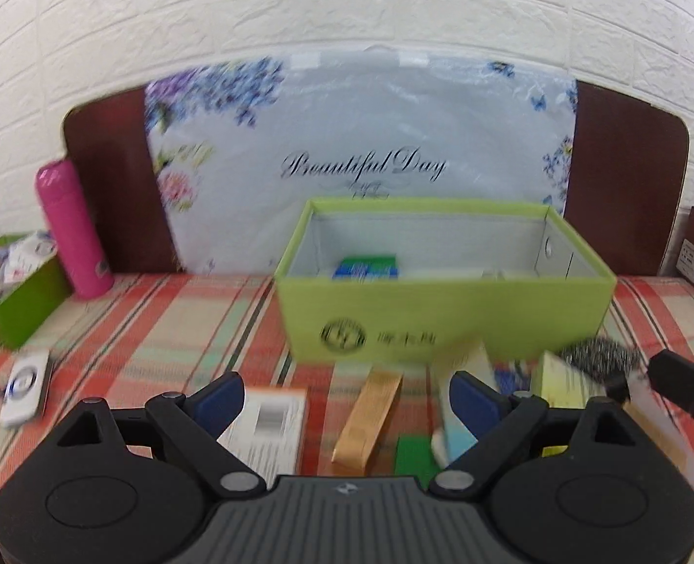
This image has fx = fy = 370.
Is it the dark scouring ball at pixel x=595, y=355 or the checked cloth at pixel x=154, y=318 that's farther from the camera?
Answer: The checked cloth.
Is it the light green box at pixel x=444, y=318 or the gold bar-shaped pack at pixel x=368, y=421 that's farther from the camera?
Answer: The light green box.
Is it the white barcoded booklet at pixel x=265, y=426 or the pink flask at pixel x=71, y=230 that's farther from the camera?
Answer: The pink flask.
Is it pixel x=327, y=125 or the pale yellow box at pixel x=564, y=382 that's farther from the camera?
Answer: Pixel x=327, y=125.
Is it pixel x=510, y=20 or pixel x=612, y=375 that's farther from the camera?
Answer: Pixel x=510, y=20.
Is it pixel x=335, y=348 or pixel x=274, y=303 that's farther from the camera?
Answer: Pixel x=274, y=303.
I'm checking: pixel x=332, y=538 further than 6 cm from the camera? Return a boolean.
Answer: False
